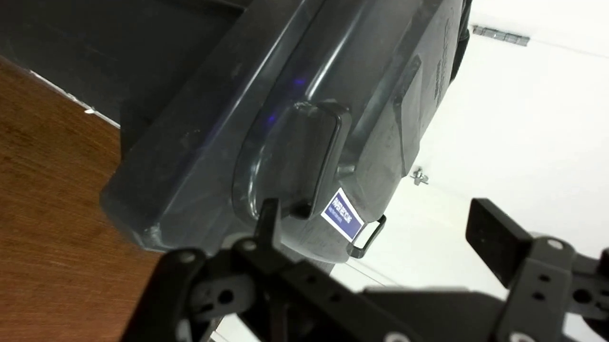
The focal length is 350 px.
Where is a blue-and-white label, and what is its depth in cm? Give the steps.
Location: (339, 214)
Opposite edges: (334, 227), (352, 207)
Apparent size = √((352 − 334)² + (227 − 207)²) = 27 px
True size ≈ 3.3 cm
Distance = focal length × true size / apparent size = 350 × 3.3 / 27 = 42.8 cm
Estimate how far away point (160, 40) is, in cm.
32.4
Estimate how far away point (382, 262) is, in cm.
269.8
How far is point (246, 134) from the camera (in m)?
0.249
